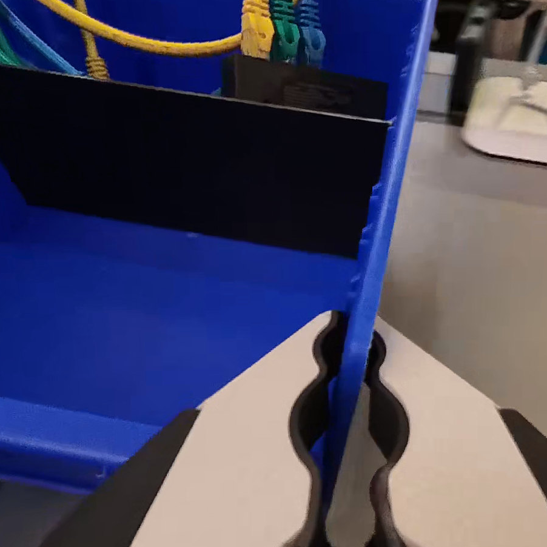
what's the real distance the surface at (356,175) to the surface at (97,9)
About 217mm

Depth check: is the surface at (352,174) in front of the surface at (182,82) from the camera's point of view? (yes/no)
Yes

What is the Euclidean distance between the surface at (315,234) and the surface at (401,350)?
About 147mm

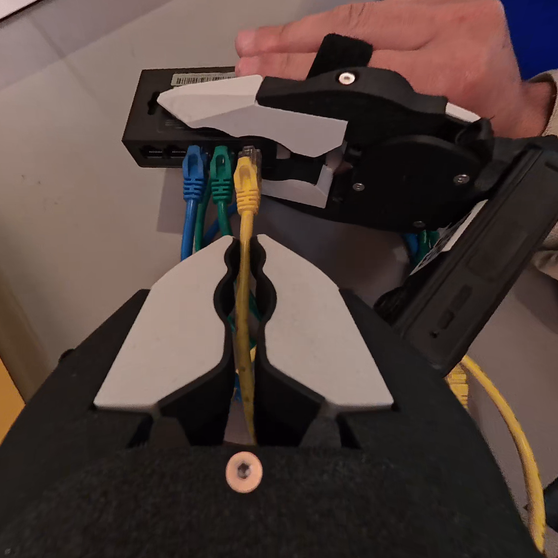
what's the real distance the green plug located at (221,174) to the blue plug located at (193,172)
About 16mm

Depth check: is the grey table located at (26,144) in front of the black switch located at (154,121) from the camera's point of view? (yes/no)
No

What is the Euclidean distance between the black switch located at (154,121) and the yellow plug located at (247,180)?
About 64mm

